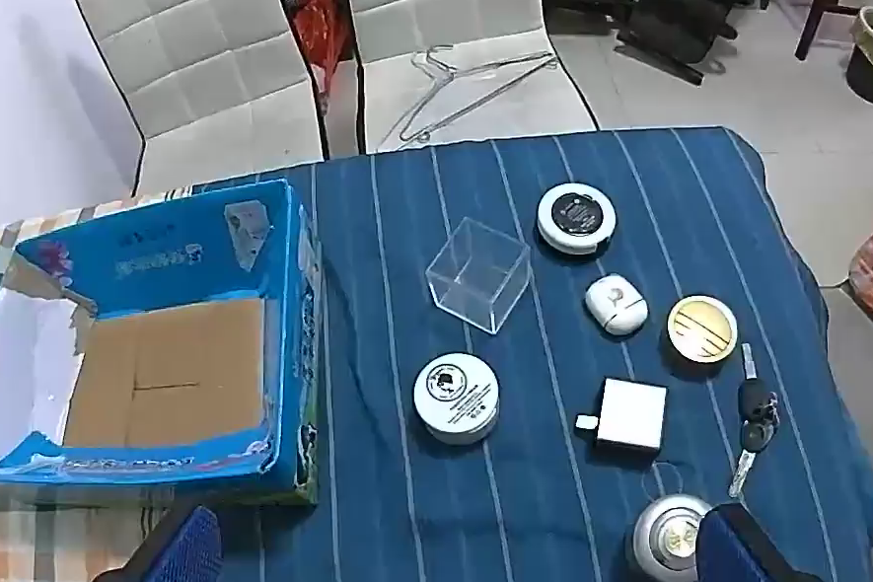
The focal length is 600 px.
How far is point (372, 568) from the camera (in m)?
0.454
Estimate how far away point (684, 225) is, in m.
0.564
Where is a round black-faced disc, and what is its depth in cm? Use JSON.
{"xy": [577, 220], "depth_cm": 55.7}
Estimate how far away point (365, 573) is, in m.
0.453
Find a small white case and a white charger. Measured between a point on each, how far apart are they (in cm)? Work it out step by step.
Small white case: at (615, 304), depth ≈ 51.7 cm
White charger: at (626, 419), depth ≈ 47.2 cm
Difference in the image plane ≈ 9.6 cm
Depth difference = 51.7 - 47.2 = 4.5 cm
Distance = √(difference in the image plane² + depth difference²) = √(9.6² + 4.5²) = 10.6 cm
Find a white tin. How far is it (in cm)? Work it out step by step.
Position in the image: (457, 400)
Edge pixels: (456, 353), (456, 446)
Span in pixels = 446 - 353 = 93 px
True span ≈ 7.7 cm
Distance = focal length × true span / span in pixels = 600 × 7.7 / 93 = 49.7 cm
